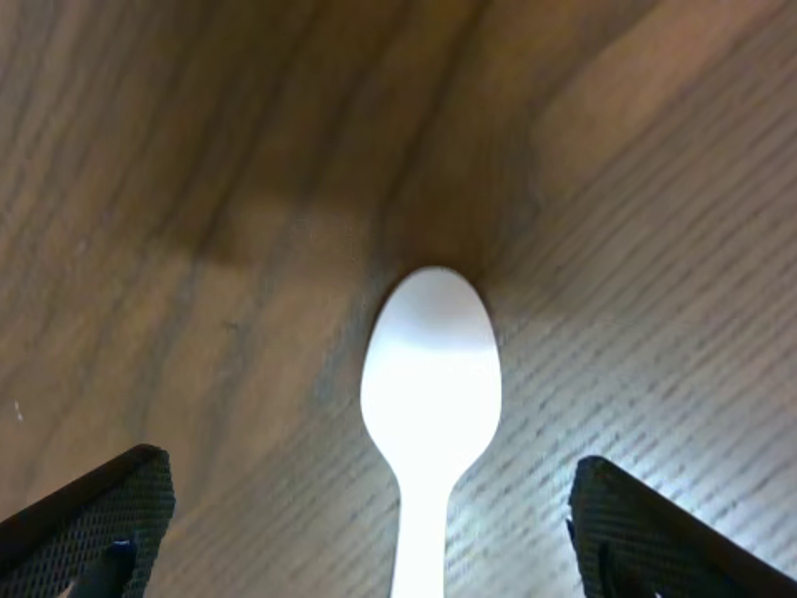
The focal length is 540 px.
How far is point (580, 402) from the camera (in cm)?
13.2
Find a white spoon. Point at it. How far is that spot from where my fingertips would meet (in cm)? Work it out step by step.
Where the fingertips would meet: at (365, 494), depth ≈ 9.5 cm
White spoon: at (432, 366), depth ≈ 13.4 cm
Forward = object depth − fingertip depth = 13.4 − 9.5 = 3.9 cm
Right of the fingertips ≈ 1.6 cm
Down from the fingertips ≈ -1.8 cm
Straight-line distance = √(forward² + right² + down²) = √(3.9² + 1.6² + (-1.8)²) = 4.6 cm
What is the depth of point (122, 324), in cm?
14.9
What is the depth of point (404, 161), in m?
0.127
